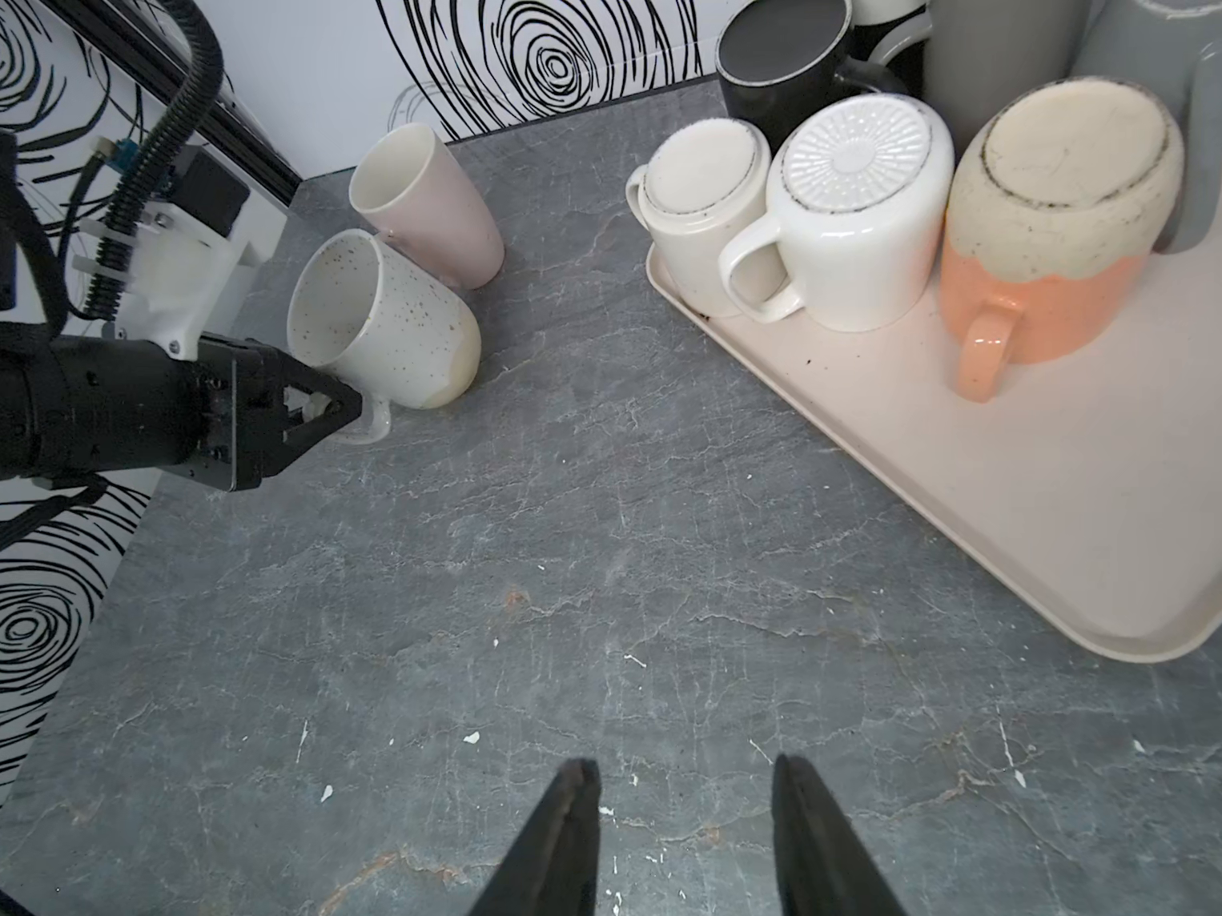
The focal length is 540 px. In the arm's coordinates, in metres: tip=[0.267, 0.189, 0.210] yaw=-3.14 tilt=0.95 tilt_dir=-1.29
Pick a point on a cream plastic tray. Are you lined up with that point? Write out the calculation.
Cream plastic tray: pixel (1152, 462)
Spot straight below the gripper: (823, 753)
Offset right in the picture ≈ 0.169 m
Offset up in the picture ≈ 0.118 m
Picture right, in the arm's axes = (cos(yaw), sin(yaw)) = (cos(-3.14), sin(-3.14)) = (-1.000, -0.002)
Picture up, in the arm's axes = (-sin(yaw), cos(yaw)) = (0.002, -1.000)
Move = offset right * picture right + offset up * picture up = 0.169 * (-1.000, -0.002) + 0.118 * (0.002, -1.000) = (-0.169, -0.118) m
New position = tip + move = (0.267, 0.189) + (-0.169, -0.118) = (0.098, 0.071) m
Length of the move = sqrt((-0.169)^2 + (-0.118)^2) = 0.206 m
Lined up (within 0.02 m)? 0.206 >= 0.02, so no
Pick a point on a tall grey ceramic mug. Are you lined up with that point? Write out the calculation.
Tall grey ceramic mug: pixel (1190, 48)
Spot straight below the gripper: (823, 753)
Offset right in the picture ≈ 0.191 m
Offset up in the picture ≈ 0.250 m
Picture right, in the arm's axes = (cos(yaw), sin(yaw)) = (cos(-3.14), sin(-3.14)) = (-1.000, -0.002)
Picture up, in the arm's axes = (-sin(yaw), cos(yaw)) = (0.002, -1.000)
Move = offset right * picture right + offset up * picture up = 0.191 * (-1.000, -0.002) + 0.250 * (0.002, -1.000) = (-0.191, -0.250) m
New position = tip + move = (0.267, 0.189) + (-0.191, -0.250) = (0.076, -0.061) m
Length of the move = sqrt((-0.191)^2 + (-0.250)^2) = 0.315 m
Lined up (within 0.02 m)? 0.315 >= 0.02, so no
